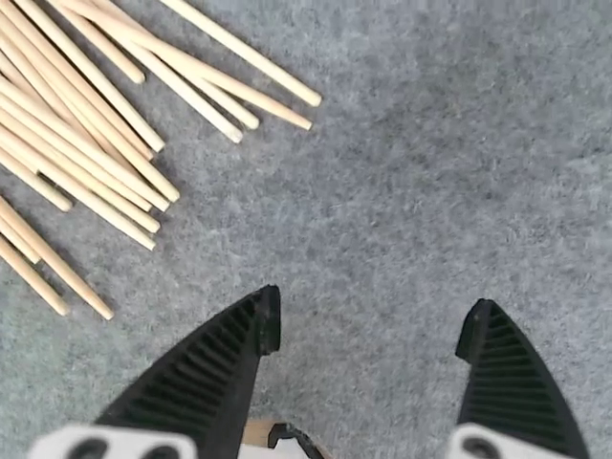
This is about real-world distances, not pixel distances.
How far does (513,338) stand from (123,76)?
0.18 meters

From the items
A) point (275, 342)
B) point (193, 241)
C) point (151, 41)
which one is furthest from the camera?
point (193, 241)

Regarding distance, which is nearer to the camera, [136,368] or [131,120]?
[131,120]

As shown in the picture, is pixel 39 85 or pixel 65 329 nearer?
pixel 39 85

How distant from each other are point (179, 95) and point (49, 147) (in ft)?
0.20

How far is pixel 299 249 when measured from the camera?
20.8 cm

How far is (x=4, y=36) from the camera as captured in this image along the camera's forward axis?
0.18 meters

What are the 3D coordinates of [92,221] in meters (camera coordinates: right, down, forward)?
(-0.104, -0.004, 0.202)

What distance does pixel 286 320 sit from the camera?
21.5 centimetres

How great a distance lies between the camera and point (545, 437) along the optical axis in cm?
7.6

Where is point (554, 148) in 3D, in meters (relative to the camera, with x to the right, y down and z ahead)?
(0.112, -0.038, 0.202)

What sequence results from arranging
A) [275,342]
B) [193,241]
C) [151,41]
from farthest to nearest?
[193,241] > [151,41] > [275,342]

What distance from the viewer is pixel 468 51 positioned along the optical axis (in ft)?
0.63

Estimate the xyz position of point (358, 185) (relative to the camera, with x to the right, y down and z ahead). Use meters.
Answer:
(0.020, -0.021, 0.202)

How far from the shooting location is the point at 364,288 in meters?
0.21

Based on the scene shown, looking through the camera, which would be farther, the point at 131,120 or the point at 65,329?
the point at 65,329

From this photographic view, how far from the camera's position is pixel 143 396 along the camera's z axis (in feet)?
0.28

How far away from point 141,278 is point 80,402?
0.07 m

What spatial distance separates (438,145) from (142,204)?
0.450ft

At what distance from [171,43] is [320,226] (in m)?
0.10

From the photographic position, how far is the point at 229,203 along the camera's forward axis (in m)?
0.20

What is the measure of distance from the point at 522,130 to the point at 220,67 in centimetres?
14.0

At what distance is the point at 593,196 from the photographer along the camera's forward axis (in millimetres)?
207
